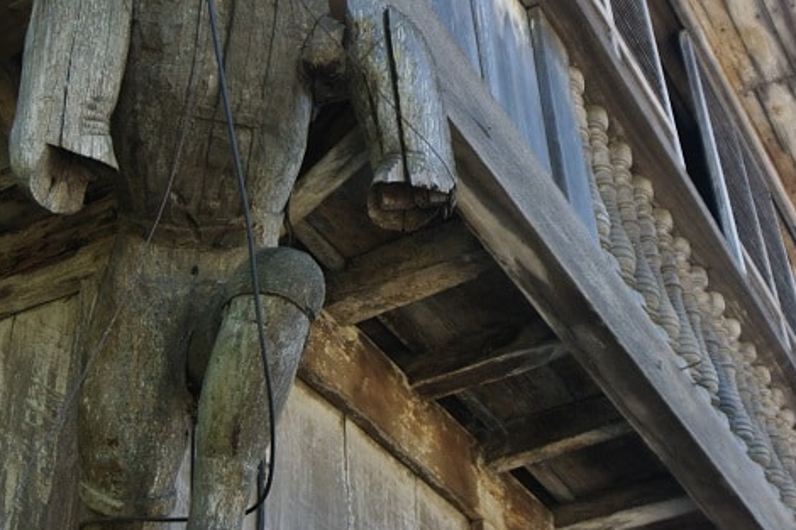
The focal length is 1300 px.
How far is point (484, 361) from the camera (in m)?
2.991
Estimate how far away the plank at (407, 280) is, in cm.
278.8
